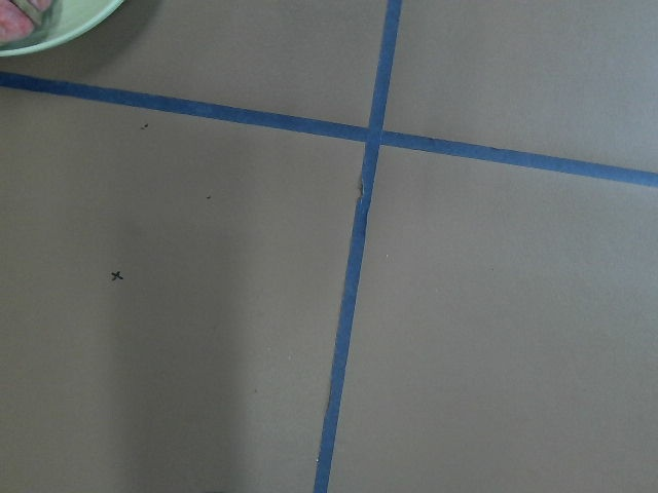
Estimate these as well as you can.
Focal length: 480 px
1. How far is the spot at pixel (462, 131) away from the spot at pixel (512, 352) in inches? Number only.
6.5
2. What's the camera's distance to the spot at pixel (512, 352) in inches? Number only.
13.8
3. distance from camera to the spot at pixel (213, 135) in inches? Number only.
12.9
4. Estimate the distance from the camera to the spot at pixel (462, 131). Measure in inches. Number only.
13.3
5. How far into the scene is the spot at pixel (101, 172), counting from the camera in inches? Number only.
12.8
